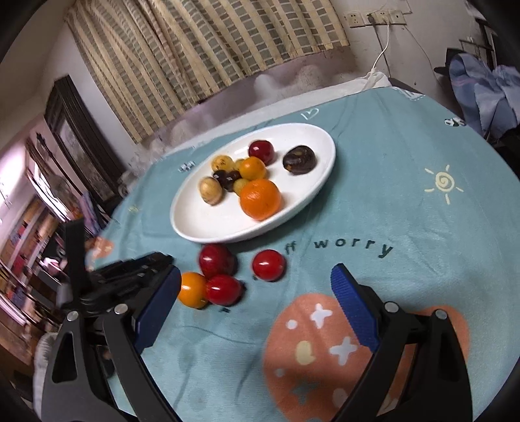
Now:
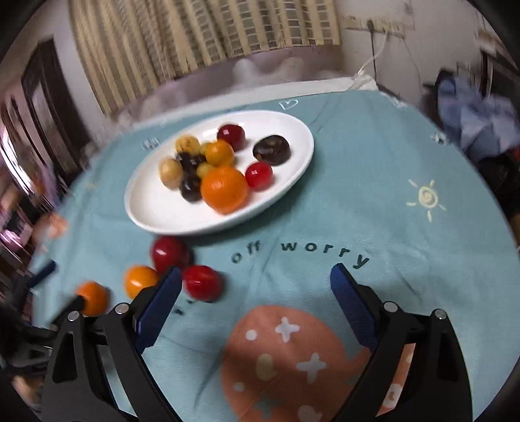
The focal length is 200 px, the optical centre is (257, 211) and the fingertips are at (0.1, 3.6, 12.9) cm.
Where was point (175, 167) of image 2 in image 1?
[213, 185]
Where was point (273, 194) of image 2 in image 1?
[303, 198]
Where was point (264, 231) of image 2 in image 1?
[299, 232]
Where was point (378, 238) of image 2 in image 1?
[400, 227]
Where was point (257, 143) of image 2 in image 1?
[286, 155]
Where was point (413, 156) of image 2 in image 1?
[428, 145]
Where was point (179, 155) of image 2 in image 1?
[216, 173]
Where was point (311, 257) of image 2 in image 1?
[341, 252]
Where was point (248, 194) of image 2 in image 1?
[281, 201]
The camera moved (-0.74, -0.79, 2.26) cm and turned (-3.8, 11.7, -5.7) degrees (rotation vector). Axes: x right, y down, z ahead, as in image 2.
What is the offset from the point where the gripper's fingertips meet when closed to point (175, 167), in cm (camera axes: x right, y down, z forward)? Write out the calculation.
Same point in image 1: (213, 185)
Lens distortion: small
Without the rotation = (213, 185) rotated by (3.8, -11.7, 5.7) degrees = (171, 162)
Disparity in y = 162 - 167 = -5 px, too small to triangulate
Depth by eye ~ 23.9 cm
Right of the camera ~ -10.7 cm
Down from the camera ~ -5.7 cm
From the fingertips = (right, down, depth) - fingertips = (-10.7, -5.7, 23.9) - (0.1, 3.6, 12.9) = (-10.8, -9.3, 11.0) cm
Between the fingers? no
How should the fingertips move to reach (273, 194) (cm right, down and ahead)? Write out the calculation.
Same point in image 1: (303, 198)
Lens distortion: too large to triangulate
Depth by eye ~ 16.5 cm
Right of the camera = (x - centre x) * depth / focal length = (273 - 257) * 16.5 / 200 = 1.3 cm
Down from the camera = (y - centre y) * depth / focal length = (194 - 211) * 16.5 / 200 = -1.4 cm
From the fingertips = (right, down, depth) - fingertips = (1.3, -1.4, 16.5) - (0.1, 3.6, 12.9) = (1.2, -5.0, 3.6) cm
Between the fingers? no
